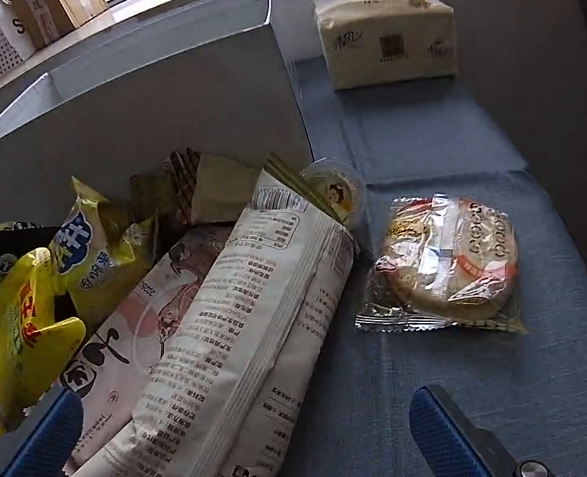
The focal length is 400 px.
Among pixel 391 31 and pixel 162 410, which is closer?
pixel 162 410

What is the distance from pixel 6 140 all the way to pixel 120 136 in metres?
0.097

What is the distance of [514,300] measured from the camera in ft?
0.542

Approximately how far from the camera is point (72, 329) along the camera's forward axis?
0.591 ft

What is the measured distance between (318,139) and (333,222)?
0.479ft

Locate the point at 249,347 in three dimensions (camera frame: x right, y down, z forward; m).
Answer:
(-0.017, 0.042, 0.147)

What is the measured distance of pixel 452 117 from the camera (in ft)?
1.020

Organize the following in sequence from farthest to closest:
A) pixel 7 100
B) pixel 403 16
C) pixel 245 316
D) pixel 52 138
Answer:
pixel 7 100
pixel 403 16
pixel 52 138
pixel 245 316

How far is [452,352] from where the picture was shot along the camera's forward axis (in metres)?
0.174

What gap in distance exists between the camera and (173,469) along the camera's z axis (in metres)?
0.116

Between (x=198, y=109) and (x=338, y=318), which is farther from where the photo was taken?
(x=198, y=109)

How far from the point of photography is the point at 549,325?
16.9 cm

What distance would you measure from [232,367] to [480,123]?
0.922ft

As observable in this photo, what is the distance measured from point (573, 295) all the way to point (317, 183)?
0.163m

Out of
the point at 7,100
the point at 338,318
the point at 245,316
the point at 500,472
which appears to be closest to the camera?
the point at 500,472

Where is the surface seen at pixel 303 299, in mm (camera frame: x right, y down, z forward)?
(4, 26, 167)

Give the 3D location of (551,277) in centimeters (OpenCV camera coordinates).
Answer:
(14.6, 1.8, 18.6)

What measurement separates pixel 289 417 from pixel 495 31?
1.752 feet

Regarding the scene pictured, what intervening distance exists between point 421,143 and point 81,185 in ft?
0.811

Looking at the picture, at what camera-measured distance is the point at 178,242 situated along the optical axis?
235 mm

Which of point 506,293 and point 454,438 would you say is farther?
point 506,293

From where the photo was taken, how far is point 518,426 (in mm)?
140

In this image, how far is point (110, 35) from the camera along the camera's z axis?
0.446m
